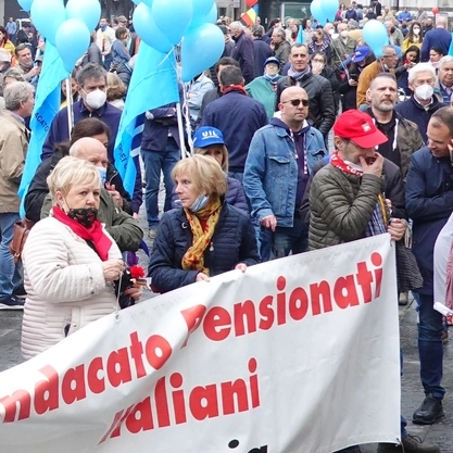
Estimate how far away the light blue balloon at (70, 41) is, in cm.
1052.3
